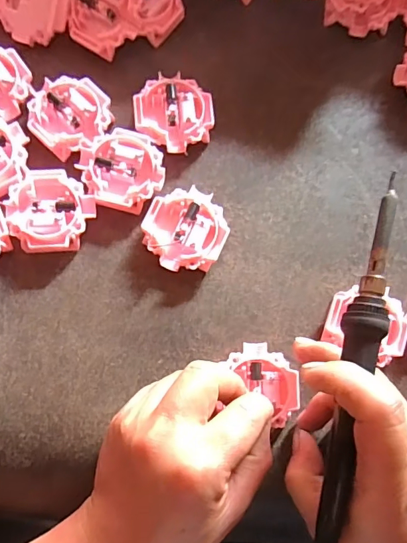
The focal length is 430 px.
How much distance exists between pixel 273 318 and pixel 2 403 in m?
0.179

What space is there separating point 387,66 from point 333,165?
95 millimetres

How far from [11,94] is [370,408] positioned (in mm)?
295

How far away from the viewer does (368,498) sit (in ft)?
0.600

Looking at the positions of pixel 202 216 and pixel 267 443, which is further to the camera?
pixel 202 216

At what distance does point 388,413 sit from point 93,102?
0.265 metres

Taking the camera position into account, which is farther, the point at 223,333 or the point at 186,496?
the point at 223,333

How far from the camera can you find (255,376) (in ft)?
0.844

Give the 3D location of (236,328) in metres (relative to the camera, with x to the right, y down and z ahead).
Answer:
(0.022, 0.040, 0.280)

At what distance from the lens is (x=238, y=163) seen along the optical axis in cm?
32.4

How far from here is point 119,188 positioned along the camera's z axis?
29.7 cm

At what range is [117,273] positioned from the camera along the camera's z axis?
286mm

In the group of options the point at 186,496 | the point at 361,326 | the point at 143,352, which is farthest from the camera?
the point at 143,352

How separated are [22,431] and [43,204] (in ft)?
0.471

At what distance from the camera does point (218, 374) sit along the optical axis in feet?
0.722

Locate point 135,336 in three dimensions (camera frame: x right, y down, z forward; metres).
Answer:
(-0.044, 0.044, 0.272)

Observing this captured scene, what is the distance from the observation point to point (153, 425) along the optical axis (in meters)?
0.196

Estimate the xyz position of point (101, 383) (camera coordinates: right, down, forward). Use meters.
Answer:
(-0.064, 0.071, 0.258)

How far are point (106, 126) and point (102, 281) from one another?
104mm

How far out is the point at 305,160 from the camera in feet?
1.081

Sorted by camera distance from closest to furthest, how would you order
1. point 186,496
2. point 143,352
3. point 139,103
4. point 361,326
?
1. point 186,496
2. point 361,326
3. point 143,352
4. point 139,103

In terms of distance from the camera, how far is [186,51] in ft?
1.161

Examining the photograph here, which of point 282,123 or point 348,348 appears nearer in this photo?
point 348,348
